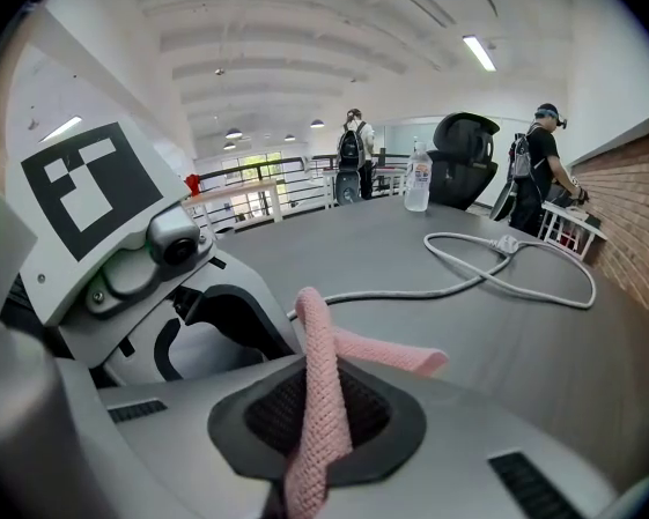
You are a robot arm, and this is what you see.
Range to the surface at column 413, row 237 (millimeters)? 336 millimeters
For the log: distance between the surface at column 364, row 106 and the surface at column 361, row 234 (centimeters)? 594.4 centimeters
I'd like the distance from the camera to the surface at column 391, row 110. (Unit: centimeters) 399.9 centimeters
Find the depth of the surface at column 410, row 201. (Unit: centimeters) 49.4 centimeters
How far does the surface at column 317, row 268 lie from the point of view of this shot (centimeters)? 26.5 centimeters
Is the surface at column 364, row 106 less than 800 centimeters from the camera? Yes
